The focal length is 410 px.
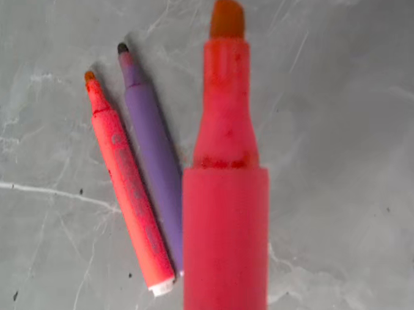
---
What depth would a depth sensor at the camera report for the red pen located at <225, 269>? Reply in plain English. Somewhere near 6.8 centimetres.
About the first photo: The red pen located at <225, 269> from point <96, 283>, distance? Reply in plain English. 20.2 centimetres or so.
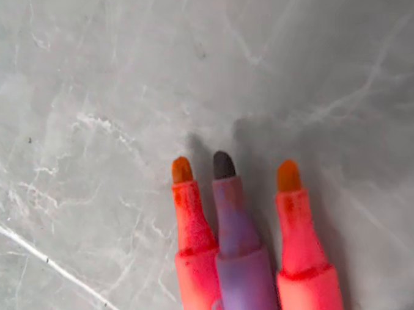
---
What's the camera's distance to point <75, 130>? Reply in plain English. It's 16.2 centimetres away.
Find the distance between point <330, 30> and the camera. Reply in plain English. Roughly 10.2 centimetres from the viewpoint.
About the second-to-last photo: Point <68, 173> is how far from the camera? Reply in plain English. It's 26.0 centimetres away.
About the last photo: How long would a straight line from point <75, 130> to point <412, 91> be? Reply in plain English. Around 11.9 centimetres, point to point.
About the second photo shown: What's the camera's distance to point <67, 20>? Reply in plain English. Point <67, 20> sits about 15.8 centimetres away.
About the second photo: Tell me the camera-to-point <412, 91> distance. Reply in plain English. 9.2 centimetres.
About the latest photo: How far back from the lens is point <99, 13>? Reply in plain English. 14.8 centimetres.
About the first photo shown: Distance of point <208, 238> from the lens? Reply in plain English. 6.9 centimetres.
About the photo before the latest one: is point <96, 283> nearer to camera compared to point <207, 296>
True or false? false
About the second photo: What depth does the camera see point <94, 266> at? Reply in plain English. I'd say 16.6 centimetres.
